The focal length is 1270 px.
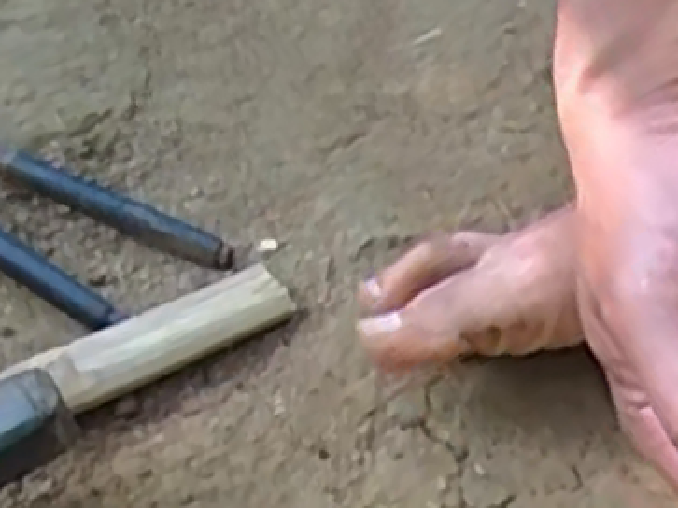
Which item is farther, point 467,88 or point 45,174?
point 467,88

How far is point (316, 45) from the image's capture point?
0.693 m

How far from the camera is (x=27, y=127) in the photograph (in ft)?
2.051

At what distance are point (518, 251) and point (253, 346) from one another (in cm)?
12.7

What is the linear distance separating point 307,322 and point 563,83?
21.8 cm

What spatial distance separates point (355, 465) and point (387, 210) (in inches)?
5.22

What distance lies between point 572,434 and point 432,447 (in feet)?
0.175

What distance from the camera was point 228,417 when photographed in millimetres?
517

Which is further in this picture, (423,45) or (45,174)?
(423,45)

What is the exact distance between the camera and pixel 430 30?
2.320 feet

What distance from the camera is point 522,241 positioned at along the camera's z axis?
1.581ft

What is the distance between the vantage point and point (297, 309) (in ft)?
1.798

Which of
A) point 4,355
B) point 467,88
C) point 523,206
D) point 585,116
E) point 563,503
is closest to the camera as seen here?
point 585,116

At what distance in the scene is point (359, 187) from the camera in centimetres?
60.2

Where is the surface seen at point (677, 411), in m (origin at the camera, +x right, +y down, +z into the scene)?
(0.079, 0.037, 0.305)

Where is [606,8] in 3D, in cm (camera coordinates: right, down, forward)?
(7.2, -6.7, 35.3)

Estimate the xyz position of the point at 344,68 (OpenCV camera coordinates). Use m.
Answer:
(0.003, -0.098, 0.676)

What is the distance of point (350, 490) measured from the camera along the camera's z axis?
0.492 metres

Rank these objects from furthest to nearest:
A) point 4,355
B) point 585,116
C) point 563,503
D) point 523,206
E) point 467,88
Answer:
point 467,88
point 523,206
point 4,355
point 563,503
point 585,116

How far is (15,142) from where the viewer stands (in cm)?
61.6

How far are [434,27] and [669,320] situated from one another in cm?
42.5

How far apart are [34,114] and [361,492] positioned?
26.9 cm

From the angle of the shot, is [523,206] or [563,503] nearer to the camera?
[563,503]
